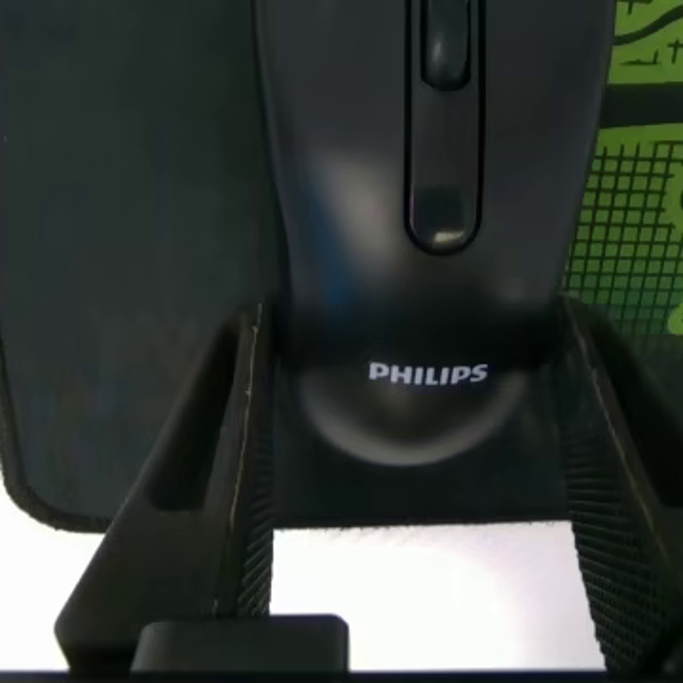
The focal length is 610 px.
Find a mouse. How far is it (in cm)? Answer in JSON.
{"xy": [433, 95], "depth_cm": 8.7}
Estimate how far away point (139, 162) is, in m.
0.120
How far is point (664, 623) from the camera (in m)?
0.070
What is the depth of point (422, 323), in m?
0.102
